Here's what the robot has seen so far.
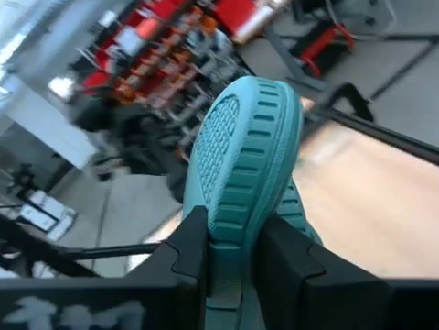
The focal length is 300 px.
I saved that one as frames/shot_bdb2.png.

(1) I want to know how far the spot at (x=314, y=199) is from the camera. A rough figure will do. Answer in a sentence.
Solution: The spot at (x=314, y=199) sits 0.6 meters from the camera.
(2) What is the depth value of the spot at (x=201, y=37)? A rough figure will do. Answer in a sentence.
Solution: The distance between the lens and the spot at (x=201, y=37) is 2.1 meters.
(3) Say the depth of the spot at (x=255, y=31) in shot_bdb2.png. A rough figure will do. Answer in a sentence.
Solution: The estimated depth of the spot at (x=255, y=31) in shot_bdb2.png from the camera is 2.2 meters.
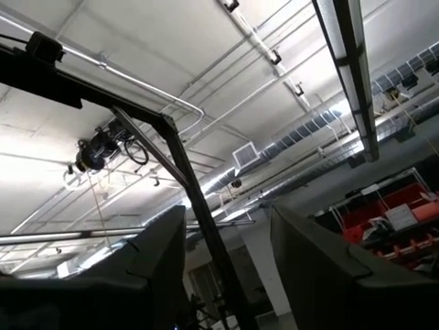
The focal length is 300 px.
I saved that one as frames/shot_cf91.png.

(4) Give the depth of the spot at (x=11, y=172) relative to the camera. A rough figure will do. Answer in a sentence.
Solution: Looking through the camera, the spot at (x=11, y=172) is about 2.8 meters away.
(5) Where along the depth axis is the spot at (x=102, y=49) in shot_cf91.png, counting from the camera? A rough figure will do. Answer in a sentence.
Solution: The range from the camera to the spot at (x=102, y=49) in shot_cf91.png is 2.1 meters.
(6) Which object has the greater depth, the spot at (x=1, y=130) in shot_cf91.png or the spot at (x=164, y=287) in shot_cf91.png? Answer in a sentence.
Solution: Seen from the camera, of the spot at (x=1, y=130) in shot_cf91.png and the spot at (x=164, y=287) in shot_cf91.png the further one is the spot at (x=1, y=130) in shot_cf91.png.
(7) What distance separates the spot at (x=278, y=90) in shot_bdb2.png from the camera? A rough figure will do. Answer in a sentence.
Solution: Measured from the camera, the spot at (x=278, y=90) in shot_bdb2.png is 0.1 meters away.
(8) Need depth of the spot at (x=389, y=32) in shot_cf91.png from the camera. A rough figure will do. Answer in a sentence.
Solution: The distance from the camera to the spot at (x=389, y=32) in shot_cf91.png is 3.4 meters.
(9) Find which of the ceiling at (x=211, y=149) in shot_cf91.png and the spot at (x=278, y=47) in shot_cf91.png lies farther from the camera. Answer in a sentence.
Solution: Of the ceiling at (x=211, y=149) in shot_cf91.png and the spot at (x=278, y=47) in shot_cf91.png, the one sitting further away is the ceiling at (x=211, y=149) in shot_cf91.png.
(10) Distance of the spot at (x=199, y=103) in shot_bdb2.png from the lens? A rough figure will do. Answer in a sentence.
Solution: The spot at (x=199, y=103) in shot_bdb2.png has a depth from the camera of 2.3 meters.
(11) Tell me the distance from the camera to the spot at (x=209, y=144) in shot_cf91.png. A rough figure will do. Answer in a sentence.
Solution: Relative to the camera, the spot at (x=209, y=144) in shot_cf91.png sits at a depth of 4.2 meters.
